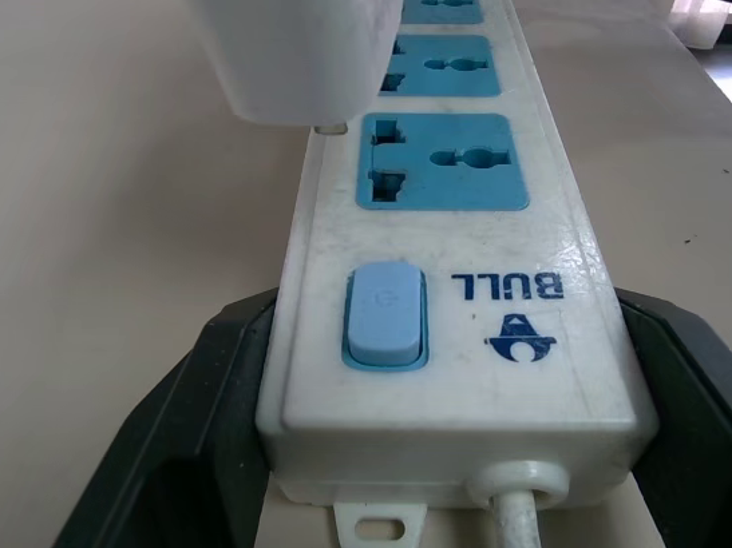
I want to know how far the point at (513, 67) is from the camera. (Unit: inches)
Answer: It's roughly 5.3 inches from the lens.
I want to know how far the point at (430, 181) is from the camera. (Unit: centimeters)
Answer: The point at (430, 181) sits about 10.4 centimeters away.
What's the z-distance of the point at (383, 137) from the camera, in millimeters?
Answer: That's 120 millimeters.
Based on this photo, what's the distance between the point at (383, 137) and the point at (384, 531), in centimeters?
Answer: Somewhere around 8.1 centimeters.
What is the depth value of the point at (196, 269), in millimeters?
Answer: It's about 128 millimeters away.
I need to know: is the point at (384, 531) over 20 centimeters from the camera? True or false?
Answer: false
